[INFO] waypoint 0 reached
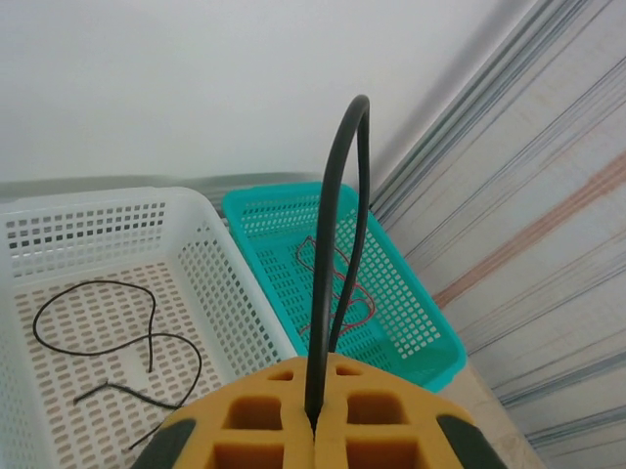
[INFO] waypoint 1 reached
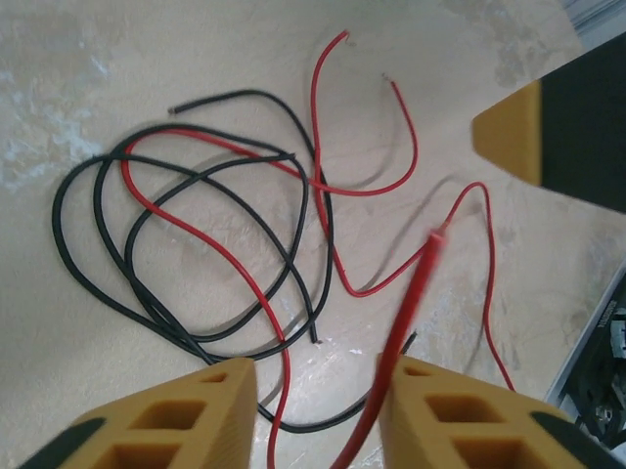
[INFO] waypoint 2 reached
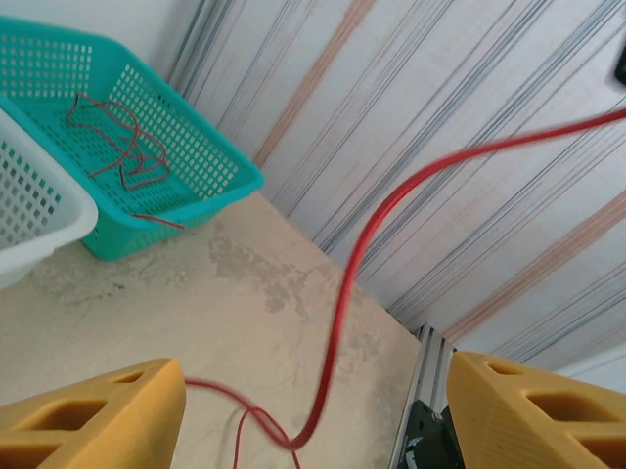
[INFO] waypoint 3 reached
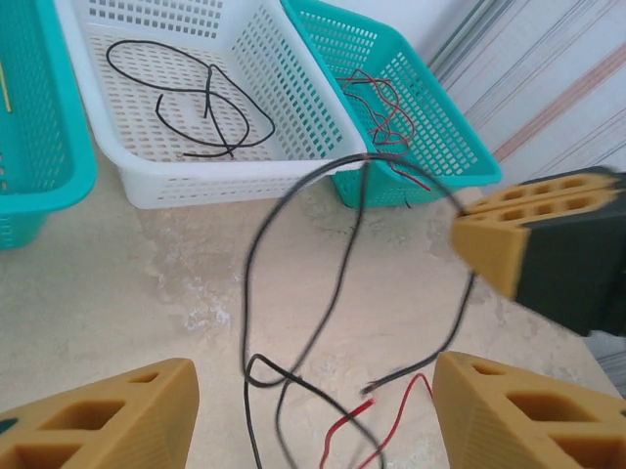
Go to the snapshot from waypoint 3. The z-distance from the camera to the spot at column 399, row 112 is 67.3 cm.
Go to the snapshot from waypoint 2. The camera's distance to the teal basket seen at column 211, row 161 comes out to 58.3 cm.
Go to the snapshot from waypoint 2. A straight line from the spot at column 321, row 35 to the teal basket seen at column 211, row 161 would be 31.3 cm long.
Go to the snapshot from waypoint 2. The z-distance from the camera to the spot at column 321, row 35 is 67.7 cm.
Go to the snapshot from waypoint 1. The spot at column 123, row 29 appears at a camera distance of 19.1 cm.
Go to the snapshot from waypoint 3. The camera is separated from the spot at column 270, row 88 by 50.3 cm.
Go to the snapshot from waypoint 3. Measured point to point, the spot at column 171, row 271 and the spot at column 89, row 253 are 6.9 cm apart.
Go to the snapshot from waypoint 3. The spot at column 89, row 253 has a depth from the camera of 32.0 cm.
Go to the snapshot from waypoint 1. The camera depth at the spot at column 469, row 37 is 34.9 cm.
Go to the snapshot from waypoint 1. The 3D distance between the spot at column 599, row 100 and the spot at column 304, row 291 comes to 15.0 cm.
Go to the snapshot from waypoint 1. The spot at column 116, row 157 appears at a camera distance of 17.5 cm.
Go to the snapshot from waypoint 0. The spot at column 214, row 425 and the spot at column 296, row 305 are 53.4 cm apart.
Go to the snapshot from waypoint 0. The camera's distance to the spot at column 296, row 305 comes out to 59.0 cm.
